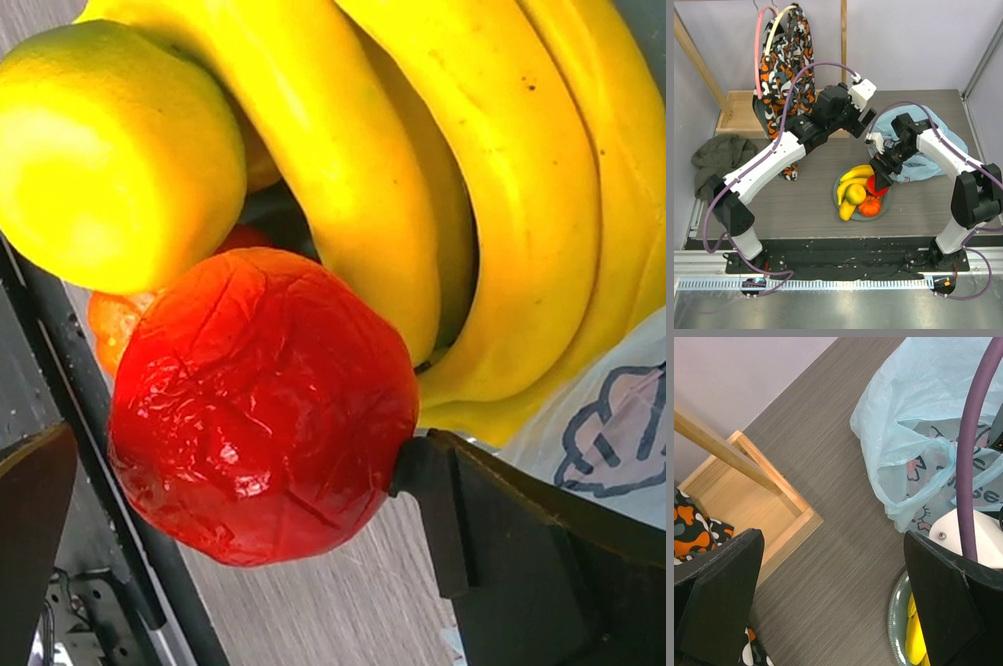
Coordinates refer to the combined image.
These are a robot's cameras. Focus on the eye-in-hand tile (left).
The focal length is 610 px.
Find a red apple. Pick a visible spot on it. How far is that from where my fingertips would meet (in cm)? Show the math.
Where the fingertips would meet: at (243, 446), depth ≈ 14.9 cm
Red apple: at (260, 405), depth ≈ 12.6 cm
Forward = object depth - fingertip depth = 12.6 - 14.9 = -2.3 cm
Right of the fingertips ≈ 0.4 cm
Down from the fingertips ≈ -1.1 cm
Straight-line distance = √(forward² + right² + down²) = √((-2.3)² + 0.4² + (-1.1)²) = 2.6 cm
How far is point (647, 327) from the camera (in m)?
0.142
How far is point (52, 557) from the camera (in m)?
0.137
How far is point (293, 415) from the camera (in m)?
0.126
